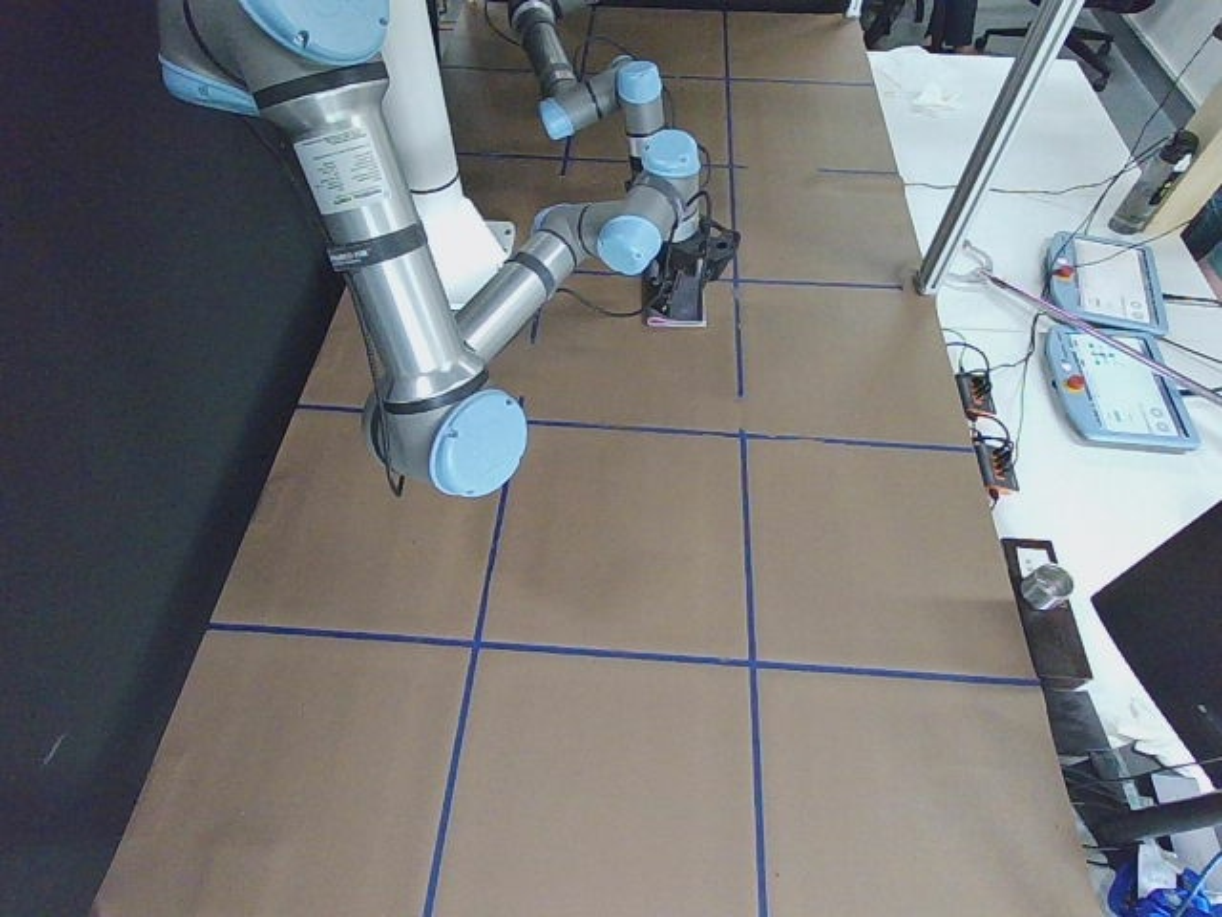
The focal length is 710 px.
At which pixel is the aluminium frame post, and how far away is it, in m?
(1049, 29), 1.017 m
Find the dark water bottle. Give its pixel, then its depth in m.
(1179, 149), 1.561 m
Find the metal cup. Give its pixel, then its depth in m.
(1045, 587), 1.079 m
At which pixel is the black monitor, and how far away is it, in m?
(1165, 612), 0.881 m
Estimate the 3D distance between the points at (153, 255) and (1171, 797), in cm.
158.8
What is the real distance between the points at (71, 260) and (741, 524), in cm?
95.6
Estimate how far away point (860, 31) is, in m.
2.079
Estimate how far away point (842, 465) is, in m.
1.199
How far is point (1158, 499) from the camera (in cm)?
128.0
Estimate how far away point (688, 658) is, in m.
1.010
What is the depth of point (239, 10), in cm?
54.4
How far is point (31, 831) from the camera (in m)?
0.853
